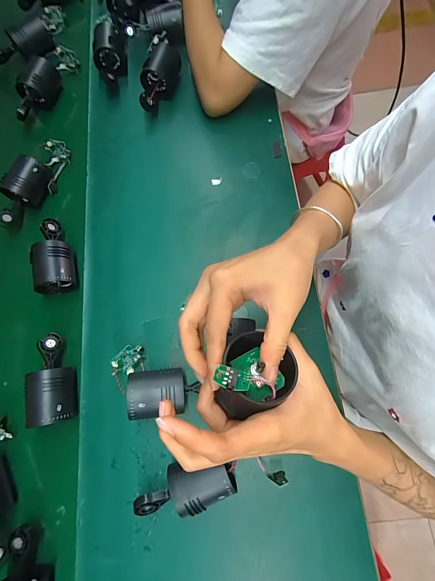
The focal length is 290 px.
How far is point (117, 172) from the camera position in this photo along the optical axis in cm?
50.7

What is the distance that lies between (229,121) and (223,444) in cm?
52.1

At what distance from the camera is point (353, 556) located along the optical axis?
33.1 centimetres

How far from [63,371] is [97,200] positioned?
0.929 ft

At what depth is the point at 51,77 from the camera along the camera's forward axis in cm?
55.1

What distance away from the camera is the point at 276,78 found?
458 millimetres

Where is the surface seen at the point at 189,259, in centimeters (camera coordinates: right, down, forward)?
(-4.3, -4.8, 44.4)

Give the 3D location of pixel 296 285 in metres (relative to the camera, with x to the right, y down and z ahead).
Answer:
(0.060, -0.004, 0.215)

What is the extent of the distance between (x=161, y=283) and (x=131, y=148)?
269 millimetres

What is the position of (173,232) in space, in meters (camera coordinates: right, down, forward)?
(-0.071, -0.093, 0.460)

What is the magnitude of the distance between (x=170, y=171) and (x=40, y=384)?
1.231 ft

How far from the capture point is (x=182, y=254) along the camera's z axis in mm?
447

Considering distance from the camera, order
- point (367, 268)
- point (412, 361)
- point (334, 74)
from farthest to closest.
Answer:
1. point (334, 74)
2. point (367, 268)
3. point (412, 361)

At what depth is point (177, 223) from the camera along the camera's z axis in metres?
0.467

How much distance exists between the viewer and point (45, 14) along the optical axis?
0.625 m

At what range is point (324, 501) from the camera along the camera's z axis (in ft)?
1.149

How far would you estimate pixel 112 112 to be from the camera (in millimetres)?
543

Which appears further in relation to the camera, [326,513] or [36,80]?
[36,80]

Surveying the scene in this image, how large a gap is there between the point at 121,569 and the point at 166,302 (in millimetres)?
324

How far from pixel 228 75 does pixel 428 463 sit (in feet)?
1.769

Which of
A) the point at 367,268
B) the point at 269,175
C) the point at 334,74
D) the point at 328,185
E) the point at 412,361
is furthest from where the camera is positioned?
the point at 334,74

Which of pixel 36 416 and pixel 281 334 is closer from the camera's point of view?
pixel 281 334
